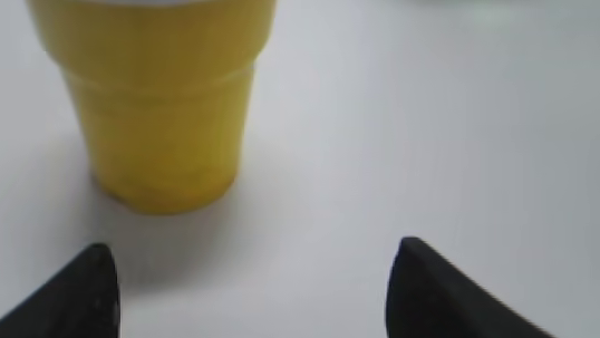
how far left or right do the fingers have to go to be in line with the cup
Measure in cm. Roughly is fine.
Approximately 2 cm left.
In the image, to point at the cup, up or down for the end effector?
The gripper should go up.
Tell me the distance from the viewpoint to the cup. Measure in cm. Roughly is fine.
Approximately 11 cm.
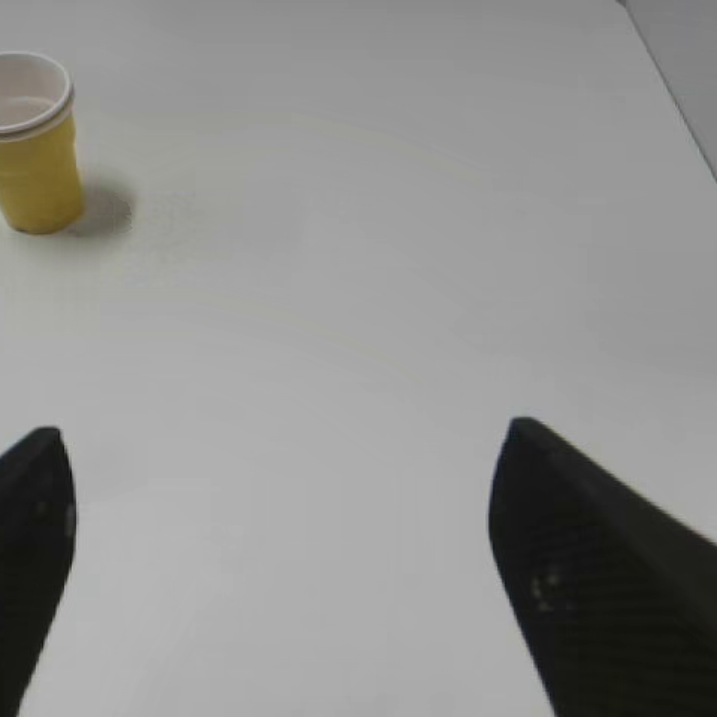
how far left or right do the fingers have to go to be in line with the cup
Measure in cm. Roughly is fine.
Approximately 16 cm left.
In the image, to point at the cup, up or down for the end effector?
The gripper should go up.
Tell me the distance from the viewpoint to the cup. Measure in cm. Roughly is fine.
Approximately 43 cm.
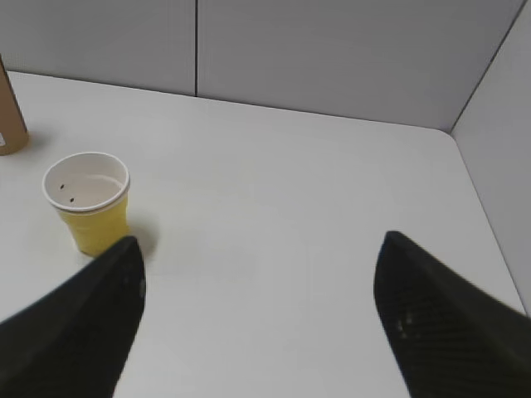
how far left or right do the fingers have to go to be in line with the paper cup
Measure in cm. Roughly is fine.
Approximately 17 cm left.
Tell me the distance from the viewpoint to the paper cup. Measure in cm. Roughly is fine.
Approximately 39 cm.
